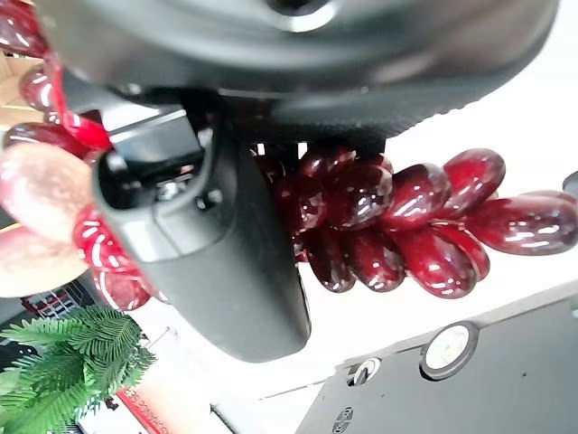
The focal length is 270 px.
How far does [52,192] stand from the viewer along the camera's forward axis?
97mm

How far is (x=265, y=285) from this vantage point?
7.4 cm

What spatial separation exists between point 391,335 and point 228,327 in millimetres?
1048

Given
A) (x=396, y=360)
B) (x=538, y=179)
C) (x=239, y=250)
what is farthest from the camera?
(x=396, y=360)

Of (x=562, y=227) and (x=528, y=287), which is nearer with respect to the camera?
(x=562, y=227)

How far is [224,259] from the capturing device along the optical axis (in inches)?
2.42

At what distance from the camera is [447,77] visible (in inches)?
1.98

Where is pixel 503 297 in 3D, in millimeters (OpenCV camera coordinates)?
(541, 169, 673)

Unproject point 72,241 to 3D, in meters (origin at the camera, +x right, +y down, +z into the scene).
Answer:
(-0.075, 0.004, 0.096)

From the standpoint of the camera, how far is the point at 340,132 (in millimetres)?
79

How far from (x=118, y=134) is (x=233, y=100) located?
0.077 feet

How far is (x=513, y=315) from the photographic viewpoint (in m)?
0.631

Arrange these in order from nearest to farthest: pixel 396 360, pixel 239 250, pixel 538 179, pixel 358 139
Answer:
pixel 239 250 → pixel 358 139 → pixel 538 179 → pixel 396 360

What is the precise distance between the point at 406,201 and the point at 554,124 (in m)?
0.607

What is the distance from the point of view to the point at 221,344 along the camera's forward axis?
8.2 cm

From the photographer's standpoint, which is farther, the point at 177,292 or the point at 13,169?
the point at 13,169

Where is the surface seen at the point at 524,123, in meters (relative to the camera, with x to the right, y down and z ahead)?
(0.444, -0.197, 0.499)

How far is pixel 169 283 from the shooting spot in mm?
63

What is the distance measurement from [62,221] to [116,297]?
0.035 m

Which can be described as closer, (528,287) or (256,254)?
(256,254)

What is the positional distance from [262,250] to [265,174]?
39 millimetres

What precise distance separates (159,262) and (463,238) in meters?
0.100

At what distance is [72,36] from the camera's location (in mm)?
42
